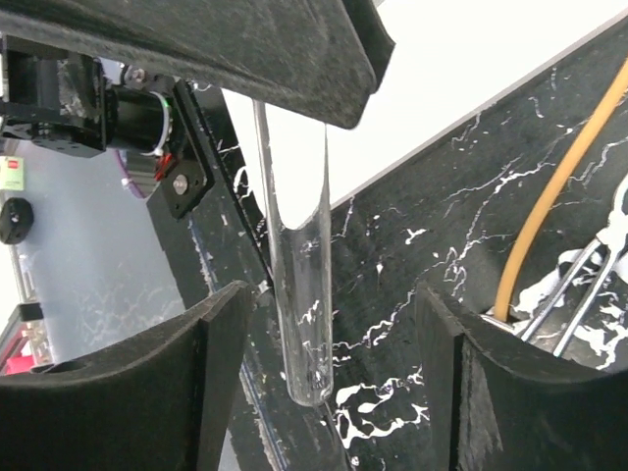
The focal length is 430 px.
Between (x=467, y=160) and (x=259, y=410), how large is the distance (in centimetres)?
26.9

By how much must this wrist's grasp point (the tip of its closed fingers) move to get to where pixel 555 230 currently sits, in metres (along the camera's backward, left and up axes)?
(-0.065, -0.122, 0.022)

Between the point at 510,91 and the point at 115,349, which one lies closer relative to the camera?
the point at 115,349

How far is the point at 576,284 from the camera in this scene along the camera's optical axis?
0.207 m

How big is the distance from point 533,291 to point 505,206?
0.050 meters

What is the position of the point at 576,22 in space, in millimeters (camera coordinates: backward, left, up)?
(-198, -129, 105)

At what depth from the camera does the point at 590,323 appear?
20.3 cm

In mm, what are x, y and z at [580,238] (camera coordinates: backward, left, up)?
(-206, -137, -2)

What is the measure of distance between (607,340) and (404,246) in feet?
0.410

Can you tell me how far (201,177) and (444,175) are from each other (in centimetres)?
24.7

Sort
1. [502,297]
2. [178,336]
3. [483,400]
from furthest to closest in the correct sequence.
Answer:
[502,297], [178,336], [483,400]

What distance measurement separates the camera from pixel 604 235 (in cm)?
19.5

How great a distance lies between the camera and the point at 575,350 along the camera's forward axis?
0.679 ft

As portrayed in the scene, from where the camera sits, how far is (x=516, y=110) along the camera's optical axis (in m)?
0.227

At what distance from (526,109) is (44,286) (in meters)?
0.743

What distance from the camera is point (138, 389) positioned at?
0.075 meters

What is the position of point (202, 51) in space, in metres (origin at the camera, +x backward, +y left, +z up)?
(-0.086, 0.022, 0.036)

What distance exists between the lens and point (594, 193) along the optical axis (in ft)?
0.662

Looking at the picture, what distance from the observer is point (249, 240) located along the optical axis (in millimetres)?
380

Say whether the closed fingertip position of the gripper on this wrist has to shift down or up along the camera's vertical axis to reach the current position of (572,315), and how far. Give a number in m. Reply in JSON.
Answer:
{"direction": "down", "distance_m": 0.022}

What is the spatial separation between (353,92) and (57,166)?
0.704m

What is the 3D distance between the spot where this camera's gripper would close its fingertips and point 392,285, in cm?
14.2

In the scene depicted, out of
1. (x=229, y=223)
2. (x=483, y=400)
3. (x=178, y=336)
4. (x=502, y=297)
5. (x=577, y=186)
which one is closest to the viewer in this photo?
(x=483, y=400)

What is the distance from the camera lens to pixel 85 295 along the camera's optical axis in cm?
60.7

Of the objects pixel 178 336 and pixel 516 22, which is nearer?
pixel 178 336

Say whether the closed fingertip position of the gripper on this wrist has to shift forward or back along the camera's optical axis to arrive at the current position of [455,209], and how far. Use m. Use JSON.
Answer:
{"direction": "forward", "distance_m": 0.102}

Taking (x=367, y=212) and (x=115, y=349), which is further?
(x=367, y=212)
